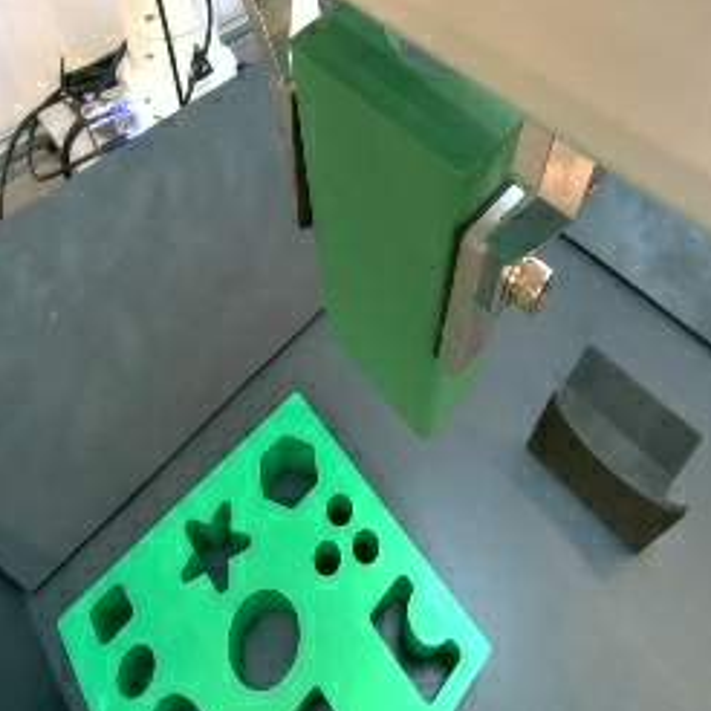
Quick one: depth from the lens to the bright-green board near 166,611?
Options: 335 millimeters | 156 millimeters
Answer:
335 millimeters
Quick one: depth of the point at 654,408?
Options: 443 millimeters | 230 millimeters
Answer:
443 millimeters
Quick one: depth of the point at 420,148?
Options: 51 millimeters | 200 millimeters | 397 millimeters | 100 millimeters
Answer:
100 millimeters
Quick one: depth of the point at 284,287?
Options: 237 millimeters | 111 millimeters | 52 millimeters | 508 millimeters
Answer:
508 millimeters
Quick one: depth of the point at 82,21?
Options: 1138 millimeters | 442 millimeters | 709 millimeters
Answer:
709 millimeters
